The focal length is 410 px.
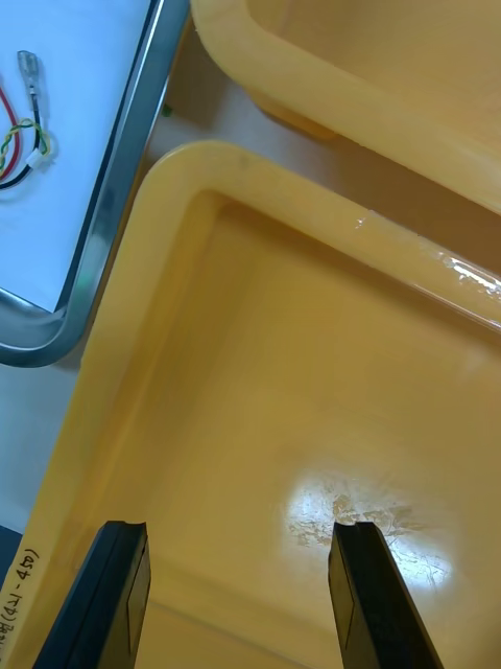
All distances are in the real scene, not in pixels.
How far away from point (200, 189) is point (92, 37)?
107mm

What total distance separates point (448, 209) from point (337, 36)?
0.291 ft

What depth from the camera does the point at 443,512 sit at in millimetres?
240

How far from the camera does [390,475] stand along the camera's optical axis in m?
0.235

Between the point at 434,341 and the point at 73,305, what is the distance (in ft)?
0.585

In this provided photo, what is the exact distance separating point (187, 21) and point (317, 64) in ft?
0.215

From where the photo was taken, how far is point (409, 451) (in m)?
0.229

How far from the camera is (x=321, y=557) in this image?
10.19 inches

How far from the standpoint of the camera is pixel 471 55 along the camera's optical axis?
16.7cm

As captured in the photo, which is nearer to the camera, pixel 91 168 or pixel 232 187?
pixel 232 187

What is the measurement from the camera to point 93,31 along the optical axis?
17.5 centimetres

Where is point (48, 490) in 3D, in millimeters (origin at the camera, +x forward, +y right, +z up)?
(177, -83, -68)

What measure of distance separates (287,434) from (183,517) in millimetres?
90

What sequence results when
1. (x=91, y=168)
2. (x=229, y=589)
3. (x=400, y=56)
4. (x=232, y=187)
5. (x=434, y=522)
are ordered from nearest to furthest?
(x=232, y=187) < (x=400, y=56) < (x=91, y=168) < (x=434, y=522) < (x=229, y=589)

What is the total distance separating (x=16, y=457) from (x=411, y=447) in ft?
0.785

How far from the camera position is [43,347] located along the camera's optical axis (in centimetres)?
19.6

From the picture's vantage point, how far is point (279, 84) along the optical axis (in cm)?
11.9

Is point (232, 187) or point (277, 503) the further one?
point (277, 503)

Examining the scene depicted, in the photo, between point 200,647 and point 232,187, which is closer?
point 232,187

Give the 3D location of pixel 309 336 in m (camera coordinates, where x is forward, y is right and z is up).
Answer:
(0.213, 0.035, -0.001)

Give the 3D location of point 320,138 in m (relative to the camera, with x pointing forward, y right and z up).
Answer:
(0.185, 0.036, 0.088)

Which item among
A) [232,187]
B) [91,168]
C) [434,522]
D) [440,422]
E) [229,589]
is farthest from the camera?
[229,589]

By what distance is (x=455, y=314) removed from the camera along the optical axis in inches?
7.99
